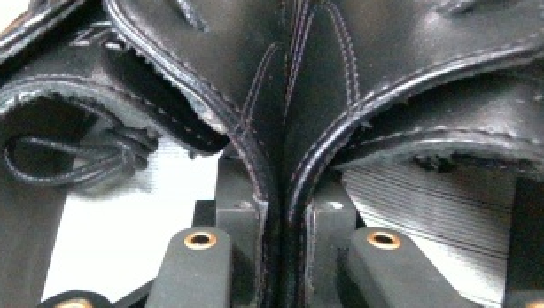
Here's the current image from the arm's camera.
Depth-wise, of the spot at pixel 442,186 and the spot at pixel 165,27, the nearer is the spot at pixel 165,27.
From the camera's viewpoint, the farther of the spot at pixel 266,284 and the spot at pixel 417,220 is the spot at pixel 417,220.
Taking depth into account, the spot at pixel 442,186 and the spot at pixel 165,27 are 15.0 centimeters apart.
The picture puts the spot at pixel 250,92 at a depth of 9.6 centimeters.
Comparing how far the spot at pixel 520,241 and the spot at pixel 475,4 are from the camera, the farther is the spot at pixel 520,241.
